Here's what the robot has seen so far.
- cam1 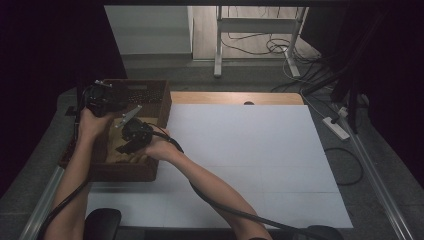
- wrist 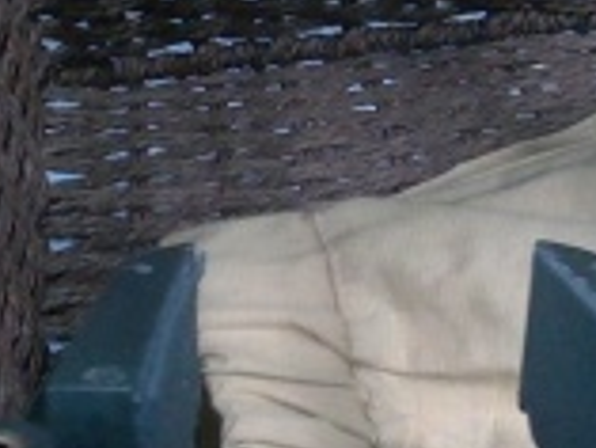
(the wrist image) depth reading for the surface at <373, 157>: 9.8in
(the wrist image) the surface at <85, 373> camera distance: 2.8in
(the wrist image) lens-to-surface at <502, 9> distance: 10.7in
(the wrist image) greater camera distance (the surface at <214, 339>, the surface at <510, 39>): The surface at <510, 39>
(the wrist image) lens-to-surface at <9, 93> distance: 8.5in
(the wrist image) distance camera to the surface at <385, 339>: 7.3in
